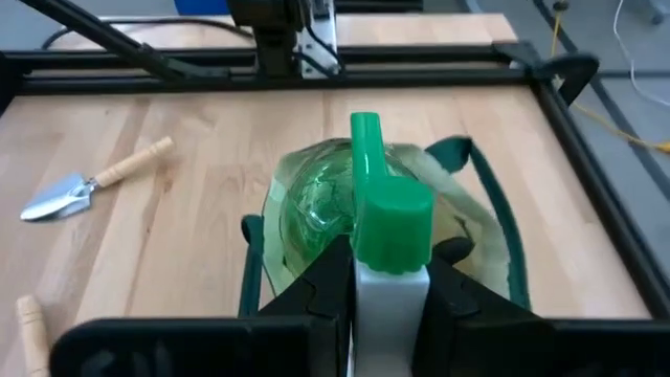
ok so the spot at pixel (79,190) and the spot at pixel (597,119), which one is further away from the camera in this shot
the spot at pixel (597,119)
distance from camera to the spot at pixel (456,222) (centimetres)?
21.1 cm
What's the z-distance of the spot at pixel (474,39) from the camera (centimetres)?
53.3 cm
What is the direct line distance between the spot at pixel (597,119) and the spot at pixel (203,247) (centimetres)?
199.2 cm
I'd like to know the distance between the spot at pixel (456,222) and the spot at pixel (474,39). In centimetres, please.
43.8 cm
